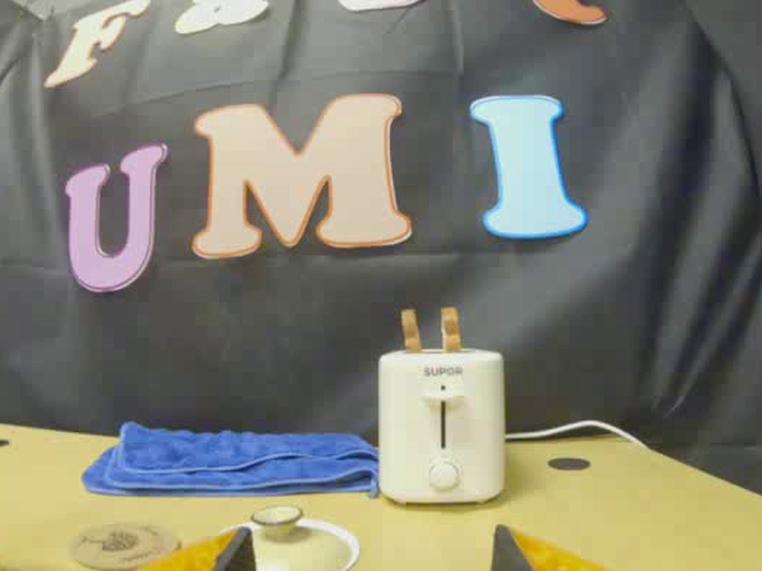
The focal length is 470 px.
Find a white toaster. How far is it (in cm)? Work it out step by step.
Position in the image: (437, 386)
Edges: (378, 426), (504, 426)
Size in pixels = 504 - 378 = 126 px
True size ≈ 13.0 cm
Depth = focal length * true size / size in pixels = 470 * 13.0 / 126 = 48.5 cm
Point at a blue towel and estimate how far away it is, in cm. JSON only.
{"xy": [165, 459], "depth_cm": 50.9}
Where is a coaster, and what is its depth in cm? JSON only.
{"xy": [113, 546], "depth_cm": 30.8}
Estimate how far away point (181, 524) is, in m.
0.385
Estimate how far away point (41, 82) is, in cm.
79.5
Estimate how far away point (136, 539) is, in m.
0.328
